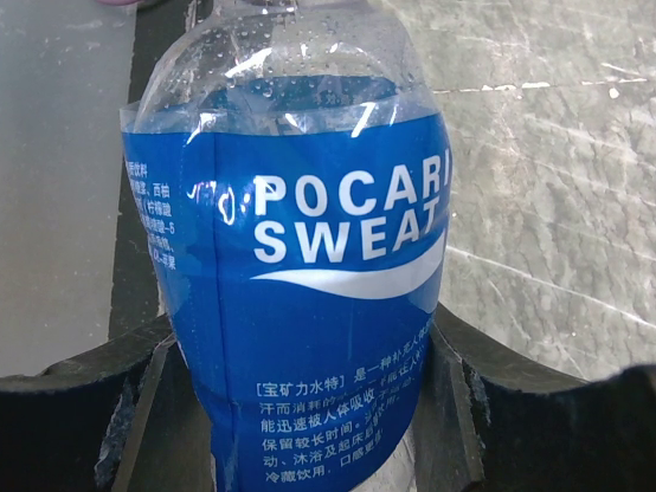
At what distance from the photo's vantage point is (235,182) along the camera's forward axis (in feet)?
0.21

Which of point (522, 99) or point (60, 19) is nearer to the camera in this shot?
point (522, 99)

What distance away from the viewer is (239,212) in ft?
0.21

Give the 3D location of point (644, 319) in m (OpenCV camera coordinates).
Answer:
(0.201, 0.047, 0.292)

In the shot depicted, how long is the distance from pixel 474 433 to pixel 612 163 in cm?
30.8

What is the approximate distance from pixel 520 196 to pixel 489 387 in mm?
281

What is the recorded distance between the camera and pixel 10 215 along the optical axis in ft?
1.32

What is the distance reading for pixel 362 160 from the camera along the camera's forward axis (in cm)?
6.3

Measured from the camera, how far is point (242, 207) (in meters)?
0.06

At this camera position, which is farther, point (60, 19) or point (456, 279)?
point (60, 19)

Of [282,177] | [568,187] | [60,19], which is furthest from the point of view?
[60,19]

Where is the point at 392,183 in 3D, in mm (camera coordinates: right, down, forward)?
(9, -9, 65)

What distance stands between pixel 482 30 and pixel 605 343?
0.770 feet

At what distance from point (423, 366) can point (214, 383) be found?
0.145 feet

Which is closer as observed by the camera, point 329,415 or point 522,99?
point 329,415

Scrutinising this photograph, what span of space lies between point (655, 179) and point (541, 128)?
79mm

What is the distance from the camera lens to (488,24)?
0.34 meters

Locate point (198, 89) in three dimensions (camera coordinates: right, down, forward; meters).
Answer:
(-0.020, -0.024, 0.070)

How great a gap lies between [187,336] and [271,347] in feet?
0.06

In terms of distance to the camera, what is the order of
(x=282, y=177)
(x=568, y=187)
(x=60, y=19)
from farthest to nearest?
(x=60, y=19) → (x=568, y=187) → (x=282, y=177)

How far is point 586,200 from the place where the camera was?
308 mm

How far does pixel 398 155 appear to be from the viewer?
65mm

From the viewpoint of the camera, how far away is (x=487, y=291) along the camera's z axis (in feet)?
1.03
